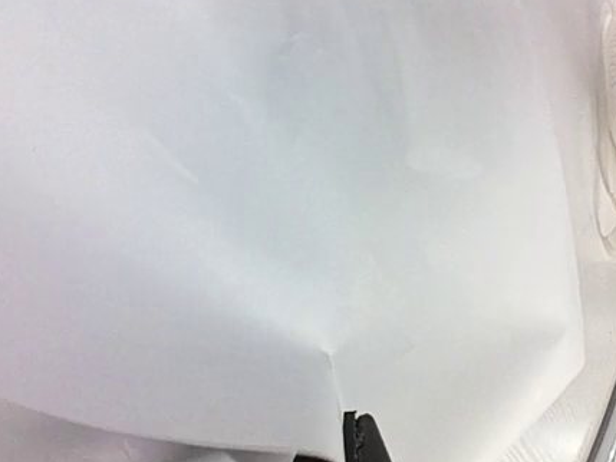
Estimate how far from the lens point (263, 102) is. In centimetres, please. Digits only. 14.3
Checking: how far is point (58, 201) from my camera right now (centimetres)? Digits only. 10.7
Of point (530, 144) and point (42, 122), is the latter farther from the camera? no
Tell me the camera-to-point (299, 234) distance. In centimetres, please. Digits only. 14.9
